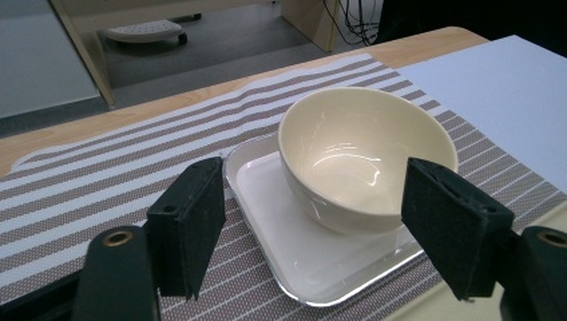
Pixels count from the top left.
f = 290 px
<question>What's the distance from my viewpoint to the bowl near <364, 154>? Give it in centimeters. Just the number.</question>
<answer>26.0</answer>
<question>Determine the distance from the bowl near <364, 154> to the plate near <308, 266>. Give it in centimeters. Just the number.</question>
<answer>11.2</answer>
<question>Is the plate near <308, 266> further away from the camera than the spot at pixel <441, 232>?</question>
<answer>yes</answer>
<question>Which sits further from the lens, the spot at pixel <78, 170> or the spot at pixel <433, 190>?</question>
<answer>spot at pixel <78, 170></answer>
<question>Can you measure the spot at pixel <495, 42> to the spot at pixel <433, 190>? Give it in centimeters. Just the number.</question>
<answer>51.1</answer>
<question>How far apart, point to point, are the spot at pixel <30, 127> and the spot at pixel <64, 34>? Give it in centimeters. Just the number.</question>
<answer>39.1</answer>
<question>Find the distance between the spot at pixel <30, 127> and the camera. Give it in centimeters. Just the number.</question>
<answer>110.7</answer>
<question>How far are the spot at pixel <78, 170> and the spot at pixel <246, 257> from each other? Give it in centimeters. Just the number.</question>
<answer>17.7</answer>
